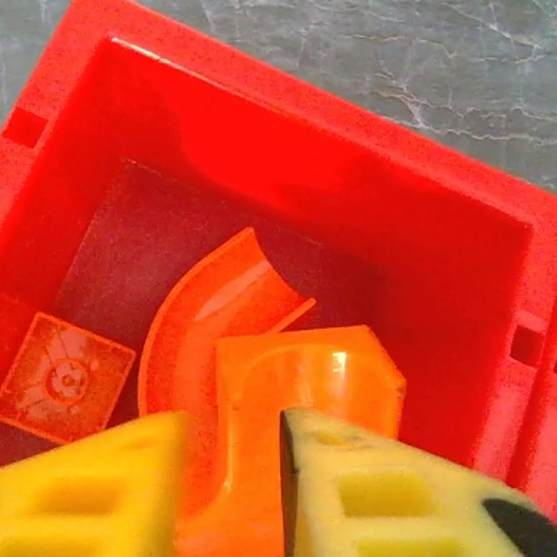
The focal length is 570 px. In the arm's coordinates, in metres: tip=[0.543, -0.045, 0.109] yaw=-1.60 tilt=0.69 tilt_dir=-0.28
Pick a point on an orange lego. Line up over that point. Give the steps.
Orange lego: at (316, 381)
Spot straight below the gripper: (202, 418)
Offset right in the image ≈ 0.025 m
Offset up in the image ≈ 0.008 m
Image right, in the arm's axes = (cos(yaw), sin(yaw)) = (cos(-1.60), sin(-1.60)) = (-0.029, -1.000)
Image up, in the arm's axes = (-sin(yaw), cos(yaw)) = (1.000, -0.029)
Move = offset right · image right + offset up · image up = 0.025 · (-0.029, -1.000) + 0.008 · (1.000, -0.029) = (0.007, -0.025) m
Goal = tip + move = (0.543, -0.045) + (0.007, -0.025) = (0.550, -0.070) m
Length of the move = √(0.007² + (-0.025)²) = 0.026 m
Lined up before moving (within 0.02 m)? 0.026 ≥ 0.02, so no
